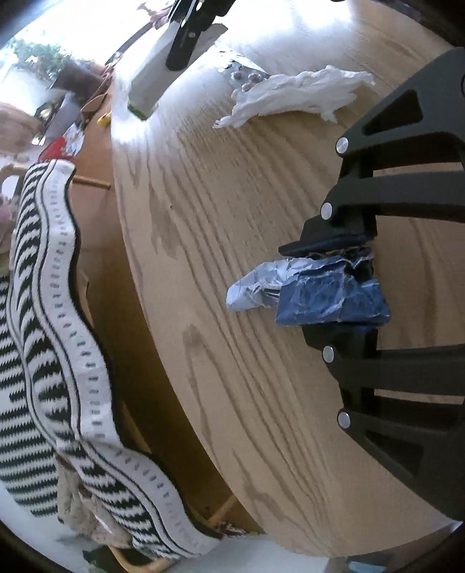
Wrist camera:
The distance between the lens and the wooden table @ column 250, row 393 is 0.149 meters.
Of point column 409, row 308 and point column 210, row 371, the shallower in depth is point column 409, row 308.
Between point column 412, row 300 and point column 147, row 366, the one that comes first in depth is point column 412, row 300.
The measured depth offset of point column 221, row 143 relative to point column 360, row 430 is 0.102 meters.
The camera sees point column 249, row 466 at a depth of 0.149 meters.
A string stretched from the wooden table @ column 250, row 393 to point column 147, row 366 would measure 0.859 meters.
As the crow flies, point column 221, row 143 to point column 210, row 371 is 0.185 meters.
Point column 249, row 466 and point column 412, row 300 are 0.187 meters apart.
